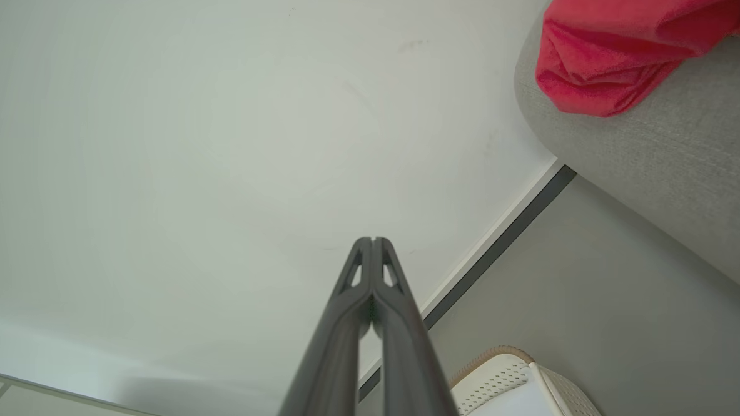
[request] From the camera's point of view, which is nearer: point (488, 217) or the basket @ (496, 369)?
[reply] The basket @ (496, 369) is nearer.
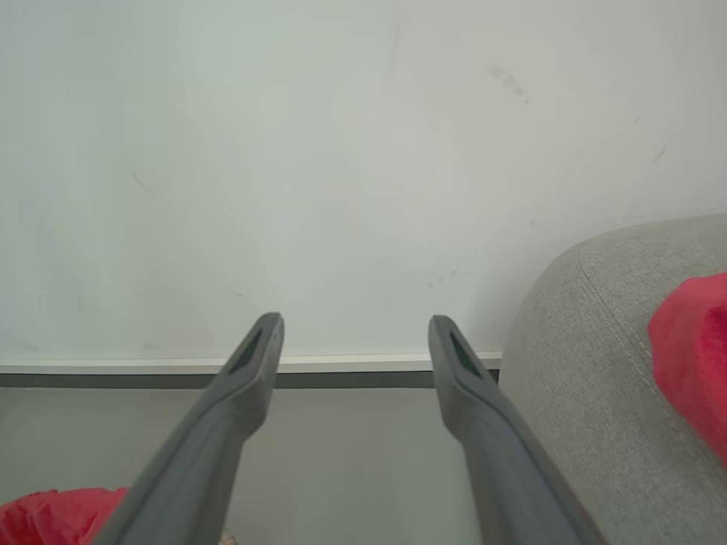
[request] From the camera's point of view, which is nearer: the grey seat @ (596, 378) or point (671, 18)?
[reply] The grey seat @ (596, 378) is nearer.
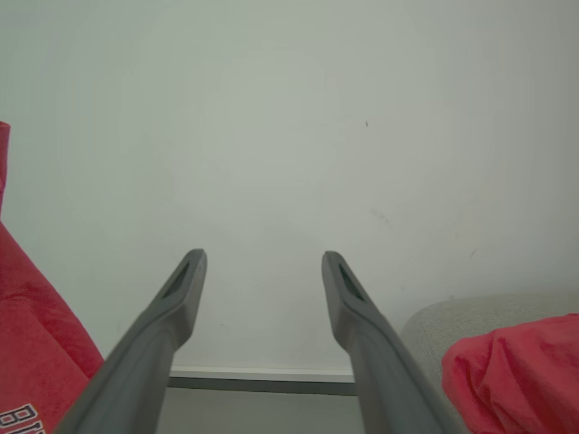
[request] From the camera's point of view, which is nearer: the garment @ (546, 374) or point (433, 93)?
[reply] The garment @ (546, 374) is nearer.
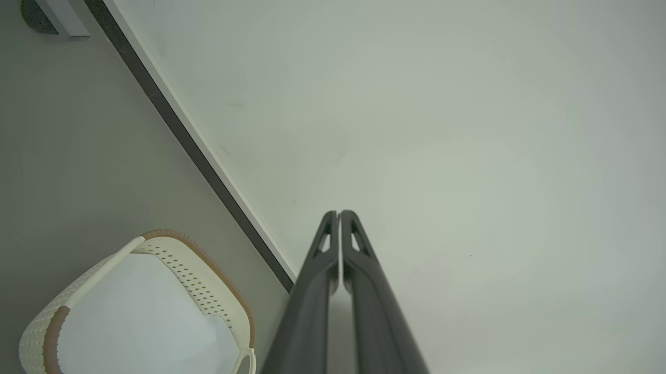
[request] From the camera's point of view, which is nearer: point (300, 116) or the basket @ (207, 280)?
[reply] The basket @ (207, 280) is nearer.
